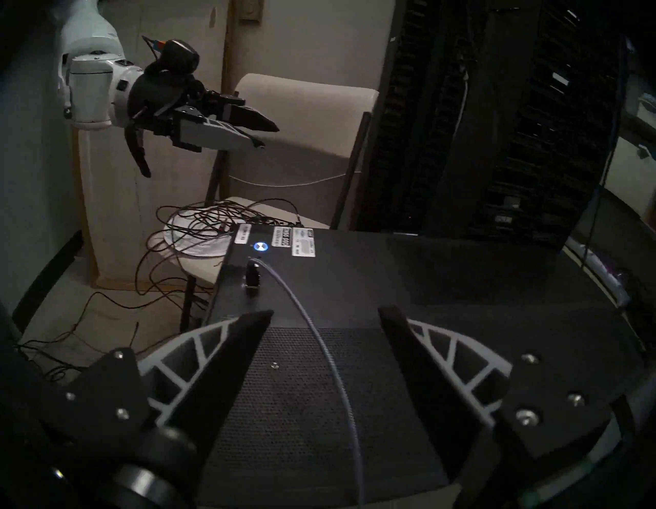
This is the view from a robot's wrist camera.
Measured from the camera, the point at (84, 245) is 94.2 cm away.
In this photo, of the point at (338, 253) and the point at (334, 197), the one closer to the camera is the point at (338, 253).
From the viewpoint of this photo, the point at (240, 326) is 9.6 cm away.
